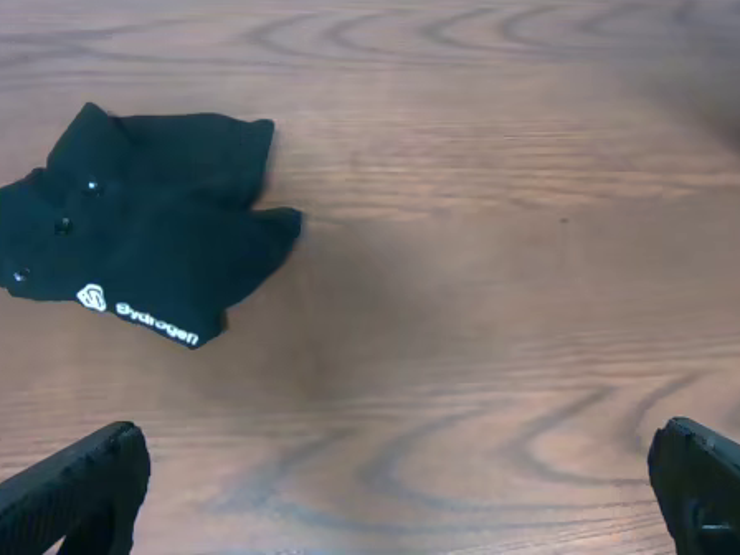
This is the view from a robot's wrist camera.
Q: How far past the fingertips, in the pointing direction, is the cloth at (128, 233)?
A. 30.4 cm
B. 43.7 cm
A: A
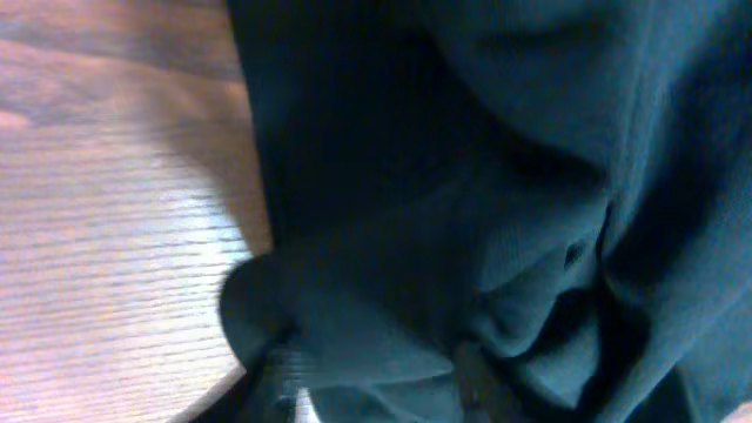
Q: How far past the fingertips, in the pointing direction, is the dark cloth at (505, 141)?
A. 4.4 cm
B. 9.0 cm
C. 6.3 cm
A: A
